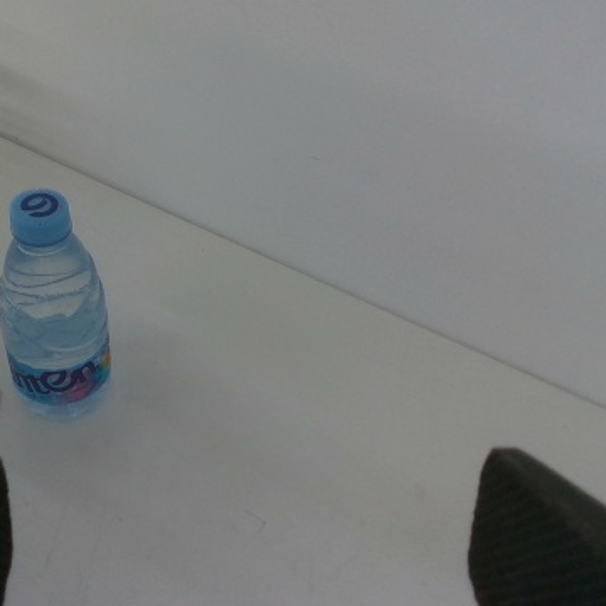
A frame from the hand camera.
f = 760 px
<question>The bottle sideways from the fingers: how far? Report lengths in centimeters.</question>
<answer>9.2 cm to the left</answer>
<question>If the gripper moves 40 cm in the direction it points, is it still short of the bottle, or not?</question>
<answer>no</answer>
